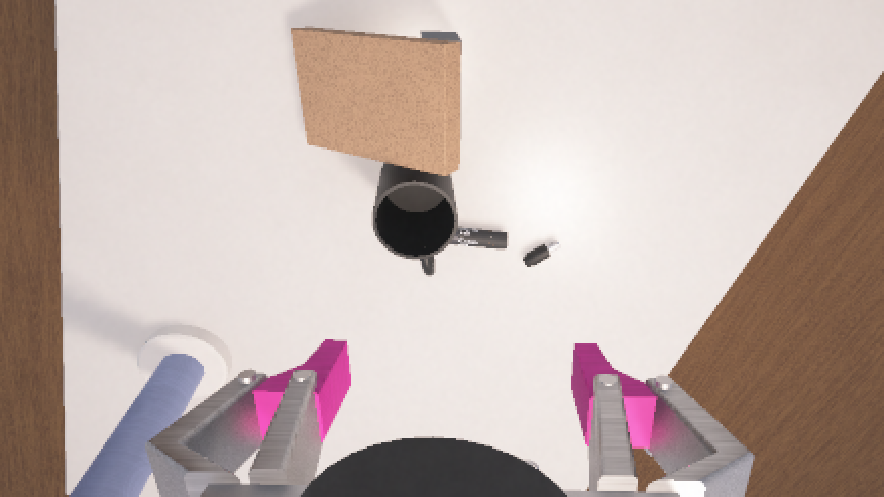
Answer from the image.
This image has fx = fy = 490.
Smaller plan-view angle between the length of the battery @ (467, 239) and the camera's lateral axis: 7 deg
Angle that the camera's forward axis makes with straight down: 28 deg
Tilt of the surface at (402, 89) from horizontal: 35 deg
